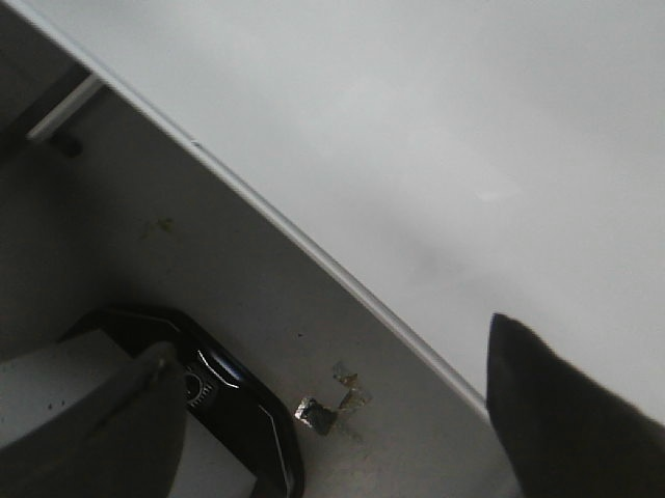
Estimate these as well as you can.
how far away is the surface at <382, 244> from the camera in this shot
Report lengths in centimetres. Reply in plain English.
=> The z-distance from the camera to the surface at <382, 244> is 37.4 centimetres.
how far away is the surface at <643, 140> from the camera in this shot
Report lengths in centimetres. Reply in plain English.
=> The z-distance from the camera to the surface at <643, 140> is 23.8 centimetres.
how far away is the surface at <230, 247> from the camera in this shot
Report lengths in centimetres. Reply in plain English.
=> The z-distance from the camera to the surface at <230, 247> is 111.4 centimetres.
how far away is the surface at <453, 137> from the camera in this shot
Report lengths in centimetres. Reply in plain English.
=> The z-distance from the camera to the surface at <453, 137> is 29.5 centimetres.
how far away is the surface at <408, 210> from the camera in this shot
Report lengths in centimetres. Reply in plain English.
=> The z-distance from the camera to the surface at <408, 210> is 34.2 centimetres.
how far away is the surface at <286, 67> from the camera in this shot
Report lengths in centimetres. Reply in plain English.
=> The z-distance from the camera to the surface at <286, 67> is 34.5 centimetres.
